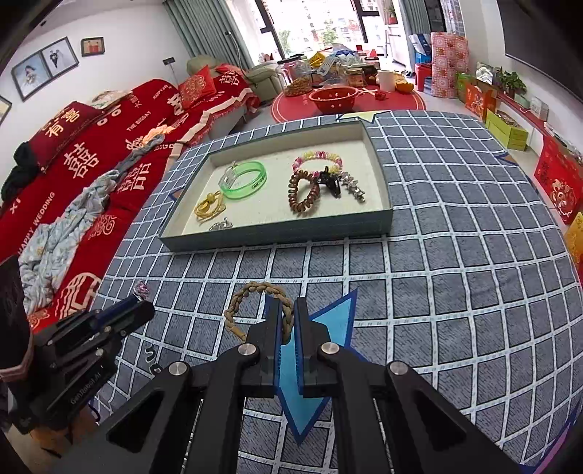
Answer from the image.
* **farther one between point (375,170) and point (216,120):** point (216,120)
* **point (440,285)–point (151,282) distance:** 0.345 m
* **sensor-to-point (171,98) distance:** 1.588 m
